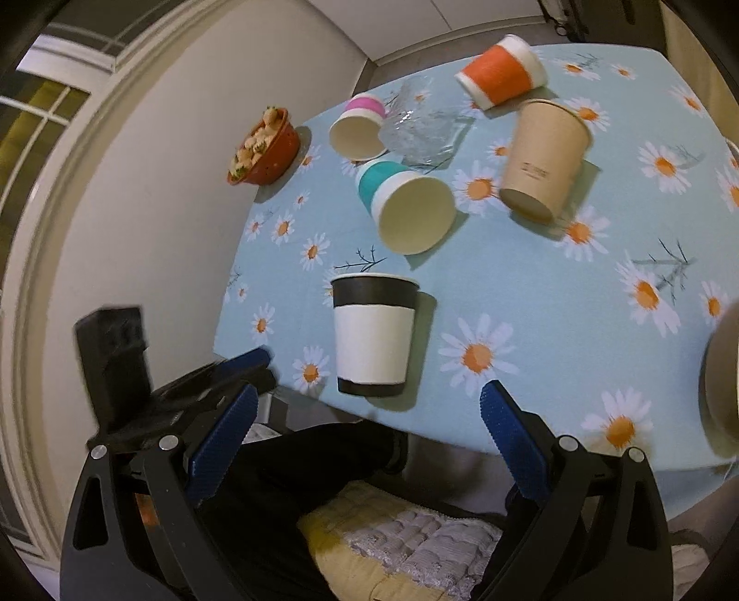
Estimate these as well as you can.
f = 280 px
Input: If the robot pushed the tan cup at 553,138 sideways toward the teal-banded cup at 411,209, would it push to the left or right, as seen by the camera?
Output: Left.
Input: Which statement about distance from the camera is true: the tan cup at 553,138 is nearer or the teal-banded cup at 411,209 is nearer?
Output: The tan cup is nearer.
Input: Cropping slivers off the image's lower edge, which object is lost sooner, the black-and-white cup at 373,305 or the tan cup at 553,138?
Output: The black-and-white cup.
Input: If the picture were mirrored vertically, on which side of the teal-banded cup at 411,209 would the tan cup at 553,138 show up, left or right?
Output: Right.
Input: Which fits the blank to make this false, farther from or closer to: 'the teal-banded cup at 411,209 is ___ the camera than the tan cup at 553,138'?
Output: Closer to.
